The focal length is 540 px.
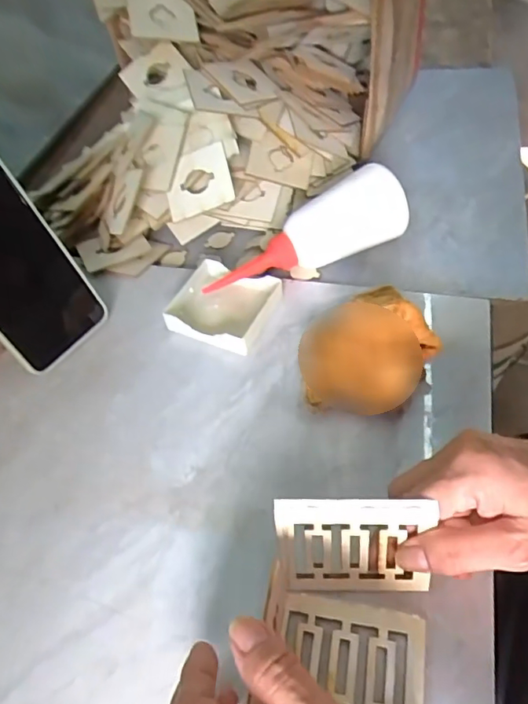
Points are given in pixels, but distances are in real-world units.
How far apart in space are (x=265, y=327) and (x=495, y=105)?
41.0 centimetres

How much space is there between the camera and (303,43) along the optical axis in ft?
1.794

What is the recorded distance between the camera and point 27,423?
1.306ft

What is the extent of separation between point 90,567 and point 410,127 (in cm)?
53.1

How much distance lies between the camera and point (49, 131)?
71.5 cm

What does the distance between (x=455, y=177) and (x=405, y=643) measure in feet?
1.386

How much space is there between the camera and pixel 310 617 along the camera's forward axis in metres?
0.293

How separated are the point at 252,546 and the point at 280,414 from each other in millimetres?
94

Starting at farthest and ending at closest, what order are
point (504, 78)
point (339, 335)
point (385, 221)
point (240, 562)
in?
1. point (504, 78)
2. point (385, 221)
3. point (339, 335)
4. point (240, 562)

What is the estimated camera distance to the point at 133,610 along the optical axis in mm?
307

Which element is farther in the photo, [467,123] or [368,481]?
[467,123]

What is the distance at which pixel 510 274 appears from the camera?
1.436 ft

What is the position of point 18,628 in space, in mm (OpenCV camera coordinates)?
(-139, 157, 306)

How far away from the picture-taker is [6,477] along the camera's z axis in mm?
374

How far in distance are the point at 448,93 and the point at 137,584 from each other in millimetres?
623

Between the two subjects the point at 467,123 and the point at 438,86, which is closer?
the point at 467,123

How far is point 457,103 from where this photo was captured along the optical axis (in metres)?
0.623

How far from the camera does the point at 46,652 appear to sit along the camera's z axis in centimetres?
29.8

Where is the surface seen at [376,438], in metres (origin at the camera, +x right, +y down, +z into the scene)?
(0.075, 0.058, 0.361)

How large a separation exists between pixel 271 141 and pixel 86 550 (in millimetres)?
401

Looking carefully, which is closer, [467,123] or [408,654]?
[408,654]

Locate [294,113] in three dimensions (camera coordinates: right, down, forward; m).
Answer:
(0.029, -0.232, 0.525)

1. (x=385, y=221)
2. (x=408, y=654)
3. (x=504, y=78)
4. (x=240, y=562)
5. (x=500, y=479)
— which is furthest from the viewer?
(x=504, y=78)
